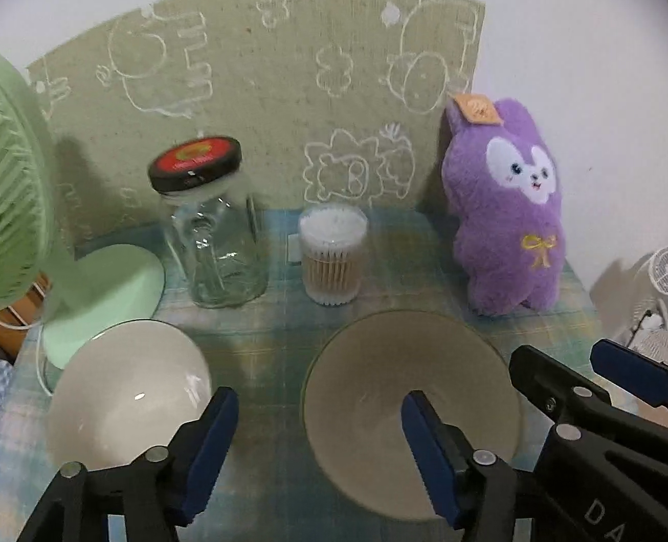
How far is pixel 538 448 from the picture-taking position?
181 mm

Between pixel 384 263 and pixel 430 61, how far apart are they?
0.721 ft

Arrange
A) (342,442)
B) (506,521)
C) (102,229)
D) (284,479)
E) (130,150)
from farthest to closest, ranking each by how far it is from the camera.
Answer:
(102,229) > (130,150) > (284,479) > (342,442) > (506,521)

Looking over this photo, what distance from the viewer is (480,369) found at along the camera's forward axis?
17.0cm

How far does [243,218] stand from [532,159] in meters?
0.26

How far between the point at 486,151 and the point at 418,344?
0.606 ft

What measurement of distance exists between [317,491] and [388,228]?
0.28 m

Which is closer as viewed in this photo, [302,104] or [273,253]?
[302,104]

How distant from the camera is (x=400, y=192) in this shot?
1.190ft

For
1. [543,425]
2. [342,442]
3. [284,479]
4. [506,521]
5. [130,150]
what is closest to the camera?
[506,521]

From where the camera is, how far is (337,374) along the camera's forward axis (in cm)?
16.9

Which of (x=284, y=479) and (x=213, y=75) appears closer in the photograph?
(x=284, y=479)

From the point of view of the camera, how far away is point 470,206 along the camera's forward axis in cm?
26.7

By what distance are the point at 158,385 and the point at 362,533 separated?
17.0cm

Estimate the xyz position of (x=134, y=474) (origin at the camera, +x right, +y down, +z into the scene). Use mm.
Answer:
(-49, 49, 53)

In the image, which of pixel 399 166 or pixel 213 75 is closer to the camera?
pixel 213 75

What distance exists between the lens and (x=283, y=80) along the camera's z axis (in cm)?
26.1

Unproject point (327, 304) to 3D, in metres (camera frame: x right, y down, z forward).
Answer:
(-0.006, 0.030, 0.280)

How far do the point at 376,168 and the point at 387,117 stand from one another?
6.2cm

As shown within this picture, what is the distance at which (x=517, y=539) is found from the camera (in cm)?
13.1

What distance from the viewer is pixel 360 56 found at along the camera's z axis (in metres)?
0.25

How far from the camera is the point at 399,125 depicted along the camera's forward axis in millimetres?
302

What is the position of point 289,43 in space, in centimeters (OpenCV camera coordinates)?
(-3.7, -21.4, 23.4)
